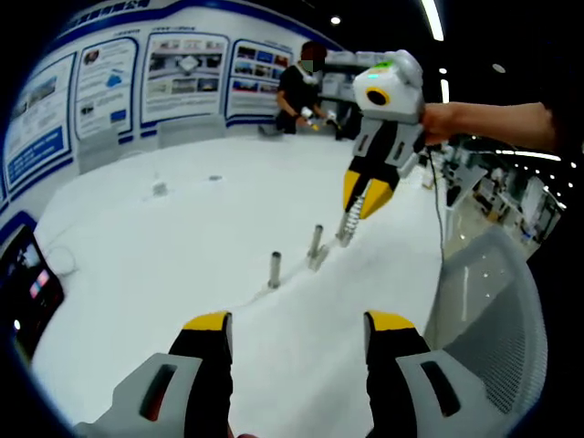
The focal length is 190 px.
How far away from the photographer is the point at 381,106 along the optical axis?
168mm

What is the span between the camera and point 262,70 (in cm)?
189.7

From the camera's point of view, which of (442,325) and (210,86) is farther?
(210,86)

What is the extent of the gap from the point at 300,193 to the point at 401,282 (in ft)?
1.079

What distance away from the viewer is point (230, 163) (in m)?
0.636

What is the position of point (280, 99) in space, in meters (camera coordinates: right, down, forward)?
(-0.118, -1.032, 1.367)

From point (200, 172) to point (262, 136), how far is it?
0.659m

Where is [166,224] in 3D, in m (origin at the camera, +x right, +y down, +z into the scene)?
(-0.248, 0.003, 0.316)

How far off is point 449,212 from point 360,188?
1038 mm

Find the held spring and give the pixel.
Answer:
(358, 208)

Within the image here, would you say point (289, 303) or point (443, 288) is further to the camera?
point (443, 288)

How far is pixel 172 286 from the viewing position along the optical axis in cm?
21.7

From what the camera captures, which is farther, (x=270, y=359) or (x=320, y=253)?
(x=320, y=253)

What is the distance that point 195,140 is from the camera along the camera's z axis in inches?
36.68

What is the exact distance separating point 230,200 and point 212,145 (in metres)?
0.619

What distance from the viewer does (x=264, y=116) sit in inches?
92.80

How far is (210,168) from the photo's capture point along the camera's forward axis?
581mm

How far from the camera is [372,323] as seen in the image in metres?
0.088
